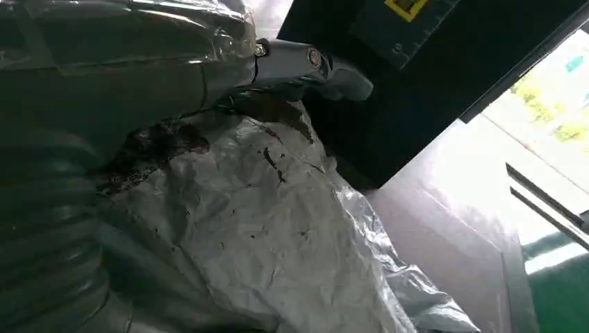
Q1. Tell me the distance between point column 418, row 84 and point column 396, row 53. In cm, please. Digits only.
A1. 2.4

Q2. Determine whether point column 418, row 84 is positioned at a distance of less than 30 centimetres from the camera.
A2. yes

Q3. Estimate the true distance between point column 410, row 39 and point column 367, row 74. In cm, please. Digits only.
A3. 3.4

